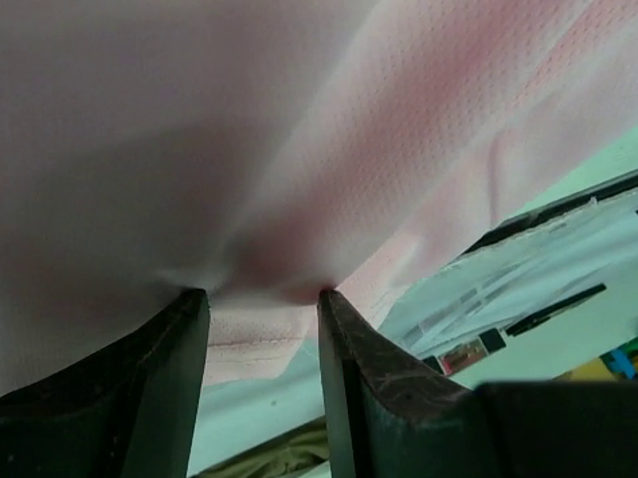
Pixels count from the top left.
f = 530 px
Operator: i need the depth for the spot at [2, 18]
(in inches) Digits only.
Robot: 2.7
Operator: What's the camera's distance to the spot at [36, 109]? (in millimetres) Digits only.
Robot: 84
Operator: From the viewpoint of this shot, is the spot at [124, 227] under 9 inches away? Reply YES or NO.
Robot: YES
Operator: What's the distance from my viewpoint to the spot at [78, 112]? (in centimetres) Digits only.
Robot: 8.7
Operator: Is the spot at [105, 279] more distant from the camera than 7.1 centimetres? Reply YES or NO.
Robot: YES
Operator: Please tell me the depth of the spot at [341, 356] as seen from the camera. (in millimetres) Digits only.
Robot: 94
